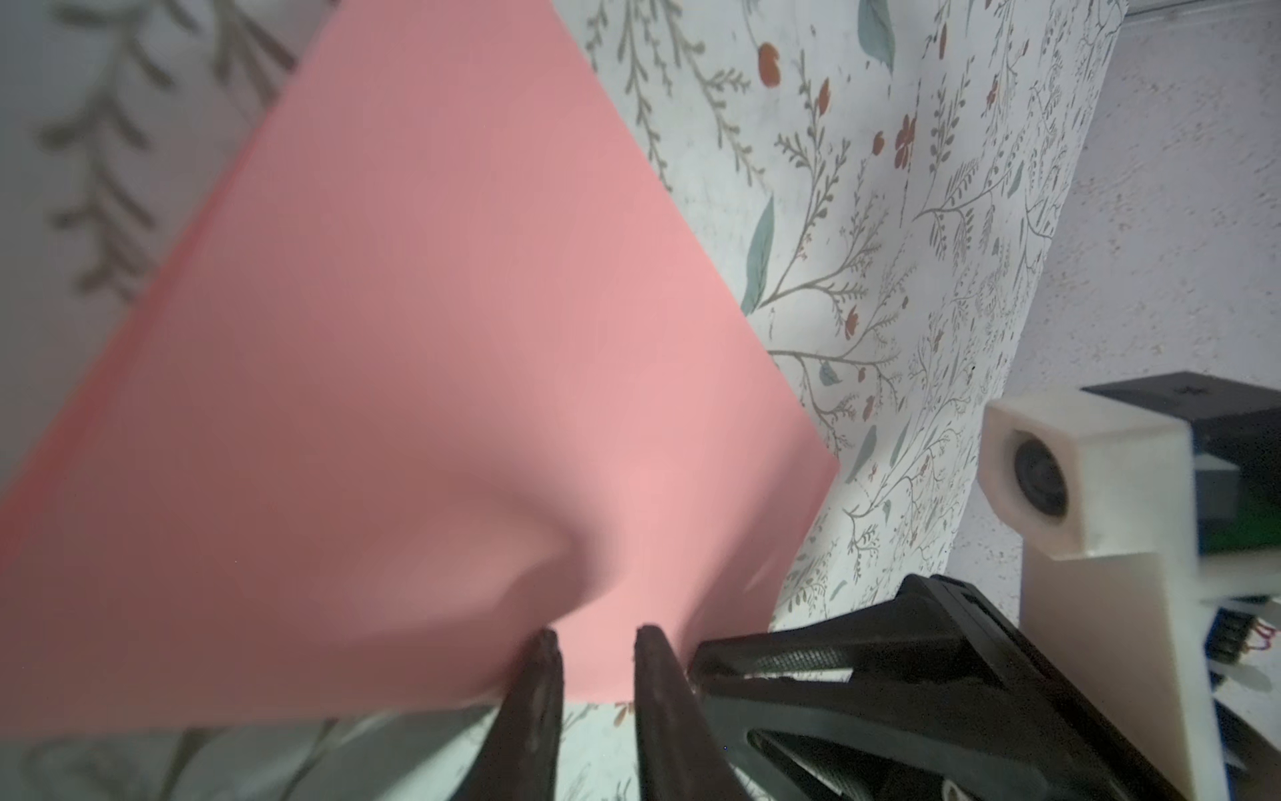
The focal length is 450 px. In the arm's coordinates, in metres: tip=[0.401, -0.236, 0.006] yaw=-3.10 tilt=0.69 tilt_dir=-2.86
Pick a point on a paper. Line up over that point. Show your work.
Paper: at (451, 348)
Spot straight below the gripper: (572, 626)
Offset right in the picture ~ -0.022 m
Offset up in the picture ~ 0.063 m
Picture right, in the arm's axes = (cos(yaw), sin(yaw)) = (cos(-3.10), sin(-3.10)) = (-0.999, -0.042)
Picture up, in the arm's axes = (-sin(yaw), cos(yaw)) = (0.042, -0.999)
Move = offset right * picture right + offset up * picture up = -0.022 * (-0.999, -0.042) + 0.063 * (0.042, -0.999) = (0.025, -0.062) m
Goal = tip + move = (0.401, -0.236) + (0.025, -0.062) = (0.426, -0.298) m
Length of the move = sqrt(0.025**2 + (-0.062)**2) = 0.067 m
Lined up already (within 0.02 m)? 0.067 >= 0.02, so no
